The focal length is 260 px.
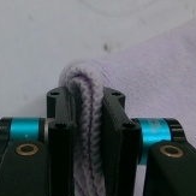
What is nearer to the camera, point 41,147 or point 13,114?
point 41,147

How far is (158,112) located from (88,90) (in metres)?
0.06

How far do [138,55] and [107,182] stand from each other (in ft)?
0.34

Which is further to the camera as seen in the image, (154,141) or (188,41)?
(188,41)

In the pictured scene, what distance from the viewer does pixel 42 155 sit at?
0.220ft

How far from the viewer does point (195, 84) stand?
168 mm

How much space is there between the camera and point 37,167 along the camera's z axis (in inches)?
2.44

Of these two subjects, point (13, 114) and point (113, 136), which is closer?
point (113, 136)

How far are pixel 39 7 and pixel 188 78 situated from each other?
113 millimetres

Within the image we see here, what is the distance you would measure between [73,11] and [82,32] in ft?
0.07

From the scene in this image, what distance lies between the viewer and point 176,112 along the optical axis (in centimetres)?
15.1

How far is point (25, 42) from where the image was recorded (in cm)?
16.6

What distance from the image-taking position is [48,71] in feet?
0.52

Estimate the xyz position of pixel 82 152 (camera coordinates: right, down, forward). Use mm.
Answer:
(-6, 20, 98)

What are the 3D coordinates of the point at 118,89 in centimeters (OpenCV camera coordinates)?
(1.1, -0.5, 15.1)

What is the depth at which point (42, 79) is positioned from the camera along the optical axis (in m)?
0.15

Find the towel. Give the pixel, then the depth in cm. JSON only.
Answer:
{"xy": [90, 132], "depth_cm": 9.9}

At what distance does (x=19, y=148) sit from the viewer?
0.07 meters
